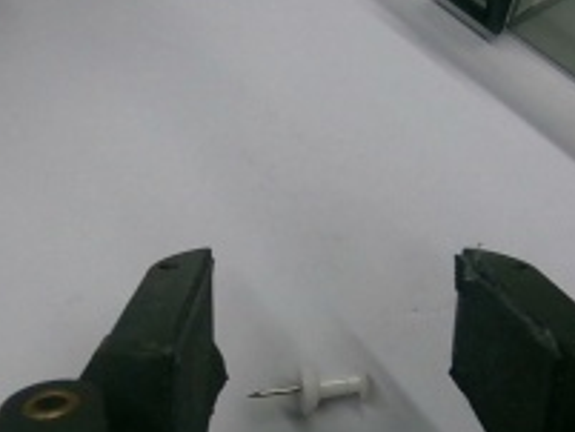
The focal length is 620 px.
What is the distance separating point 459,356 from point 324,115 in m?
0.084

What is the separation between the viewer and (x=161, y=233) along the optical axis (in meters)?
0.143

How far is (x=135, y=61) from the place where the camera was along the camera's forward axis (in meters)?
0.175

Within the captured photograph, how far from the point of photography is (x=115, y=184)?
0.151 meters

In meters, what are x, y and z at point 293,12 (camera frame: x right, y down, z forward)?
(0.002, -0.059, 0.186)

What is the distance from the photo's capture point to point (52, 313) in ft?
0.433

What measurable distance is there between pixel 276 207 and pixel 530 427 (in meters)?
0.085

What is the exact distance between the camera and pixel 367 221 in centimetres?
14.4

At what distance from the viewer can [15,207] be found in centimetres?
14.8

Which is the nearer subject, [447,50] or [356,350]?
[356,350]

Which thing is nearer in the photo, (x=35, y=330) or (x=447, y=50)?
(x=35, y=330)

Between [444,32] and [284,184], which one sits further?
[444,32]

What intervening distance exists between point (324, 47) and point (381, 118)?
30 mm

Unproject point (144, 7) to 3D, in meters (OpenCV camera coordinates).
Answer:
(-0.042, -0.062, 0.188)

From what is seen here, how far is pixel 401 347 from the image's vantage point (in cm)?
12.6

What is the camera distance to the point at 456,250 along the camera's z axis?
13.9cm

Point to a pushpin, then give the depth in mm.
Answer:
(324,390), 118 mm

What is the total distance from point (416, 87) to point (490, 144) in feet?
0.085
